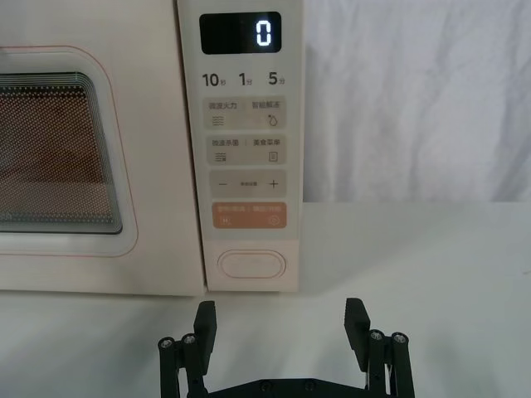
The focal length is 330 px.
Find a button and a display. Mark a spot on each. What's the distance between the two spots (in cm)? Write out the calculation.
Button: at (242, 264), depth: about 27.7 cm
Display: at (238, 32), depth: about 20.8 cm
Offset in the image plane: about 16.2 cm
Depth offset = 27.7 - 20.8 = 6.9 cm
Straight-line distance = sqrt(offset in the image plane^2 + depth offset^2) = sqrt(16.2^2 + 6.9^2) = 17.6 cm
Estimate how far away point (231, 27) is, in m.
0.207
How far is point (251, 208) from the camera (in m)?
0.256
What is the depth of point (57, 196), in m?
0.267
